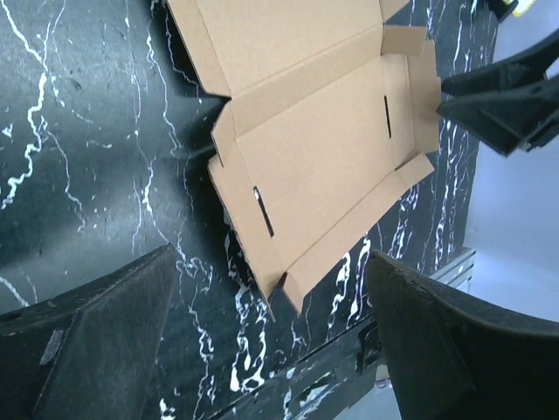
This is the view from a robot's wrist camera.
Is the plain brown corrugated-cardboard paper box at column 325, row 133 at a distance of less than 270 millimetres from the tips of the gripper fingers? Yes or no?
Yes
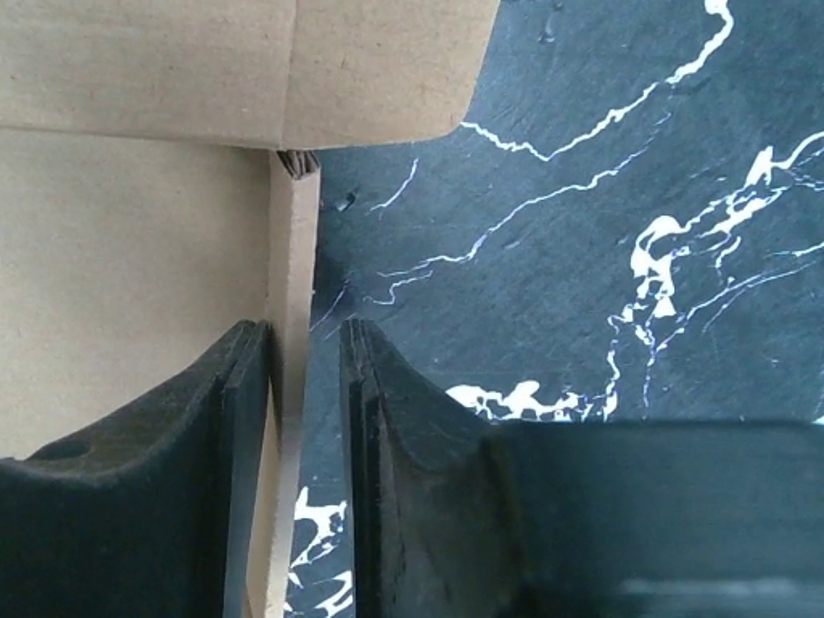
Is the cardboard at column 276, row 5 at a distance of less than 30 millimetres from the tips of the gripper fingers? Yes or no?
No
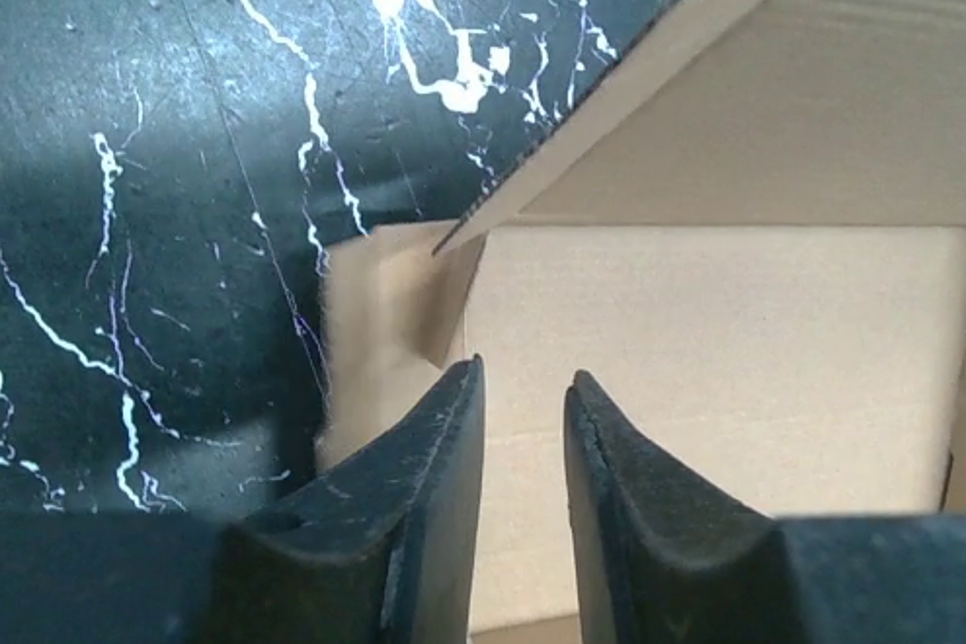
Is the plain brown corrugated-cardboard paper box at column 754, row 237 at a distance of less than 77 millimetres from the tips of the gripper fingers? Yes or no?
No
